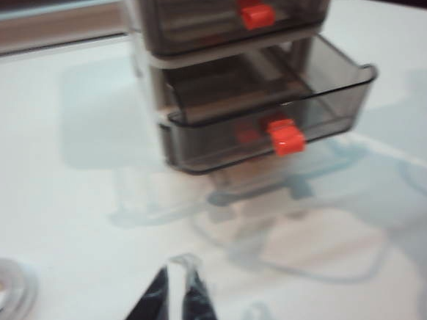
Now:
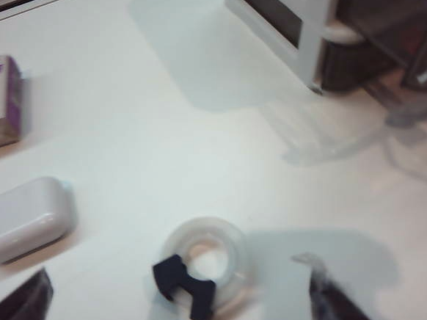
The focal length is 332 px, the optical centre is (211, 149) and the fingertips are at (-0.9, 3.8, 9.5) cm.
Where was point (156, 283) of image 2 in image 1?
out of view
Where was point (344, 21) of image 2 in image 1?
[170, 109]
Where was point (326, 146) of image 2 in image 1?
[150, 211]
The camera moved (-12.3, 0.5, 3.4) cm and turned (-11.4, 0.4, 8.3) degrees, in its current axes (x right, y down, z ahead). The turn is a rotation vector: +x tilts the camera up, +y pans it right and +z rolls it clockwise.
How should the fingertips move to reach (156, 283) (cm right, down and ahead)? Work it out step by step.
Same point in image 1: out of view, so can't triangulate
Depth ≈ 17.3 cm
Right of the camera = (x - centre x) · depth / focal length = (156 - 211) · 17.3 / 332 = -2.9 cm
Down from the camera = (y - centre y) · depth / focal length = (283 - 149) · 17.3 / 332 = 7.0 cm
From the fingertips = (right, down, depth) - fingertips = (-2.9, 7.0, 17.3) - (-0.9, 3.8, 9.5) = (-2.0, 3.2, 7.8) cm
Between the fingers? no
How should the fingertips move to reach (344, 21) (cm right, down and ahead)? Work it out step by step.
Same point in image 1: (170, 109)
Lens distortion: small
With the camera's turn undone = (170, 109) rotated by (11.4, -0.4, -8.3) degrees = (155, 47)
Shift in x = 155 - 344 = -189 px
Pixels from centre = 155 - 211 = -56 px
Depth = (focal length · move right - pixels from centre · move ahead) / shift = (332 · (-12.3) - (-56) · 3.4) / (-189) = (-4083.6 - (-190.4)) / (-189) = -3893.2 / (-189) = 20.6 cm
Right of the camera ≈ 8.2 cm
Down from the camera ≈ -7.8 cm
From the fingertips = (right, down, depth) - fingertips = (8.2, -7.8, 20.6) - (-0.9, 3.8, 9.5) = (9.1, -11.6, 11.1) cm
Between the fingers? no
